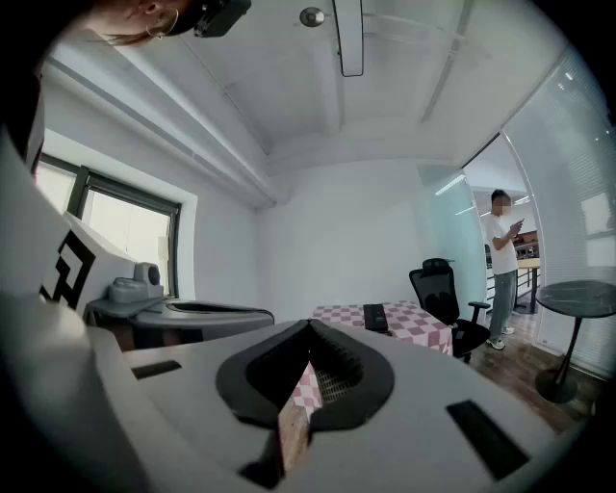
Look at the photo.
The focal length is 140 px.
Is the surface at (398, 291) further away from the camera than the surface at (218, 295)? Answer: yes
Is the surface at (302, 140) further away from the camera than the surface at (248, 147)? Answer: yes
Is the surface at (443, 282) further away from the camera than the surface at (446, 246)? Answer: no
